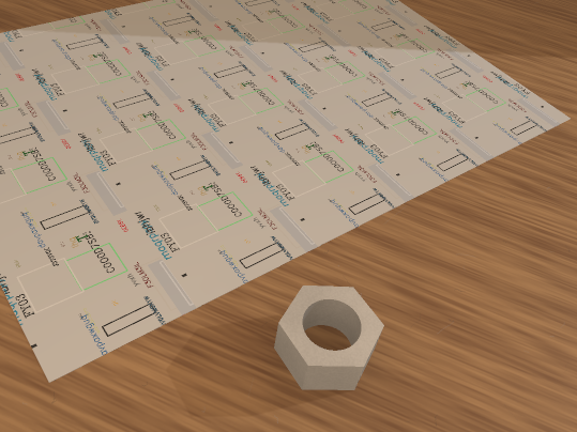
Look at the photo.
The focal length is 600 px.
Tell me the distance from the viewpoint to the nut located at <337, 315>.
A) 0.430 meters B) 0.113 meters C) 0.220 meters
C
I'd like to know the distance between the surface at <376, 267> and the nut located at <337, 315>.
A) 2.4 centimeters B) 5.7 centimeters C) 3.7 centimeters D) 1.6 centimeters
C
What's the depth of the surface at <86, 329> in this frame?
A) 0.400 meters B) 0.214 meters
B
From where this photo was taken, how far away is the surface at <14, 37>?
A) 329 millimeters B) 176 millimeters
A
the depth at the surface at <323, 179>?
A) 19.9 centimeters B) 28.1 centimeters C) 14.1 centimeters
B
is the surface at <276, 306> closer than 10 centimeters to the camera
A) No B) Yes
A
